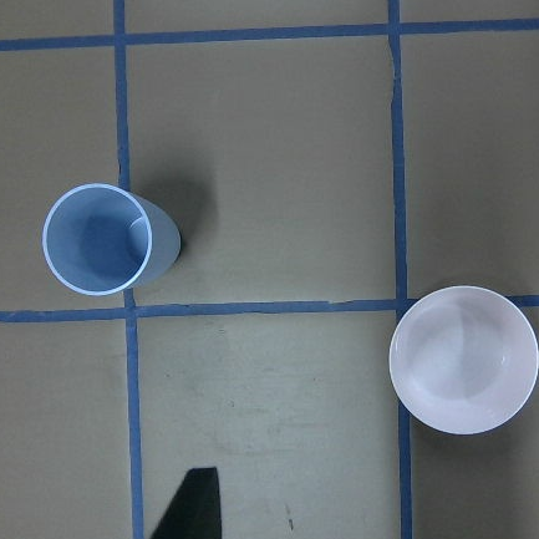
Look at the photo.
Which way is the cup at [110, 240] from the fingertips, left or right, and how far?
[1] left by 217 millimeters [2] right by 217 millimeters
1
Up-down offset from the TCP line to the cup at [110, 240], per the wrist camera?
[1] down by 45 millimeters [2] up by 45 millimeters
2
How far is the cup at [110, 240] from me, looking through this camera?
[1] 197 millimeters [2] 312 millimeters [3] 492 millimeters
3
